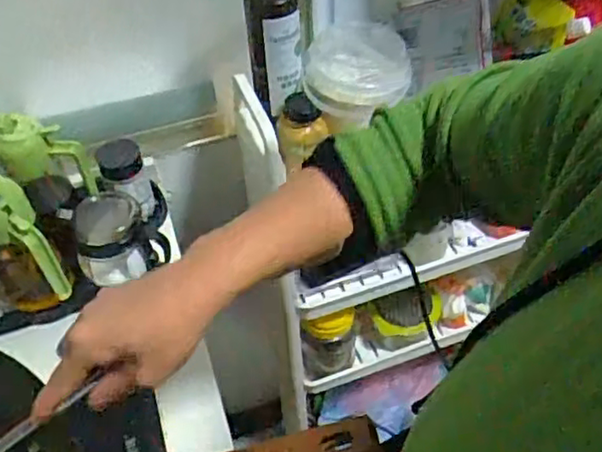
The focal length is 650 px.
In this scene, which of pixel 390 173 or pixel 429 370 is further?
pixel 429 370

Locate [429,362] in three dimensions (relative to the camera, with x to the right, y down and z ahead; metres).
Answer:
(0.257, 0.274, 1.295)

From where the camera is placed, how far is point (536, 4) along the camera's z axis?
2.463ft

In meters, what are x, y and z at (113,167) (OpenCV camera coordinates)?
(-0.228, -0.071, 0.801)

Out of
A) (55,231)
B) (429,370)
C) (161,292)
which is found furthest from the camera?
(429,370)

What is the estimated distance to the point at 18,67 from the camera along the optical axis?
80.8 centimetres

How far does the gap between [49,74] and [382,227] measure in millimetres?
563

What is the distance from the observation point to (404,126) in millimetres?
452

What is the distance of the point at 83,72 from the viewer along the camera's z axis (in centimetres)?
84.9

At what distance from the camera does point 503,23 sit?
78.9 cm

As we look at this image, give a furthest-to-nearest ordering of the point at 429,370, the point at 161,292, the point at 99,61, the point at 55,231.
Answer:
1. the point at 429,370
2. the point at 99,61
3. the point at 55,231
4. the point at 161,292

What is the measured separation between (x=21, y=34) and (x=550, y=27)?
23.92 inches

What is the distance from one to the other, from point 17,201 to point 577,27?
63.2 centimetres

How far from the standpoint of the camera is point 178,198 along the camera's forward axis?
94.1 cm

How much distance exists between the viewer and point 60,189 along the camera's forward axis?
2.716ft

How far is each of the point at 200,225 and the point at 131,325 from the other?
586 millimetres

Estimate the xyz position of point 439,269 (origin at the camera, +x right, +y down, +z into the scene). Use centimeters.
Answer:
(19.9, 6.3, 93.6)

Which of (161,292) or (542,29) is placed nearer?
(161,292)

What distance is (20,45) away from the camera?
0.778 metres

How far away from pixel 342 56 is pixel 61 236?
1.201 ft

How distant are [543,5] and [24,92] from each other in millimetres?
643

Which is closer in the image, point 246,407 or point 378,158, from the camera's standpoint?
point 378,158

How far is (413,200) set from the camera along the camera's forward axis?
1.494 feet
